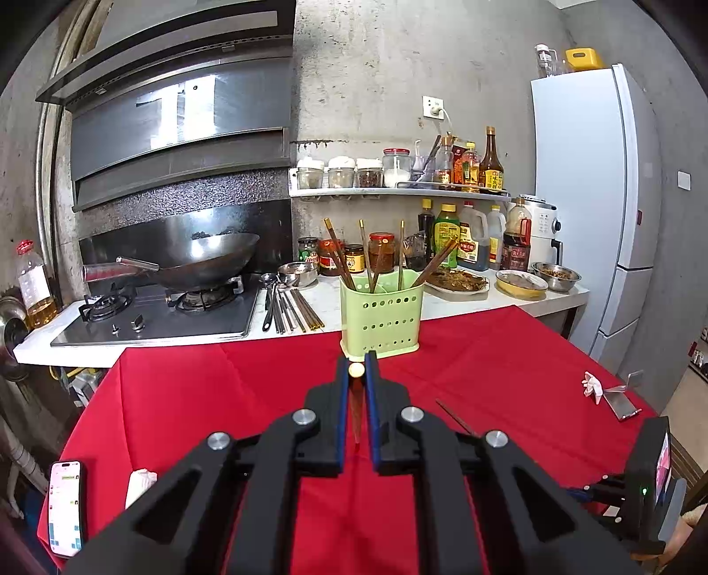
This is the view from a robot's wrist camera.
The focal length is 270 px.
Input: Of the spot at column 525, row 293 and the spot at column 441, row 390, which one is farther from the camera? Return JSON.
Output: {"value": "spot at column 525, row 293"}
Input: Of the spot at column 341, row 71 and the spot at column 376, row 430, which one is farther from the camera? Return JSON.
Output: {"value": "spot at column 341, row 71"}
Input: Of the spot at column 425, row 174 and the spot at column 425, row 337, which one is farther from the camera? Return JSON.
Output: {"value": "spot at column 425, row 174"}
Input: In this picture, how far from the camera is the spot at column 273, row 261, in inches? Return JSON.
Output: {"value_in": 36.1}
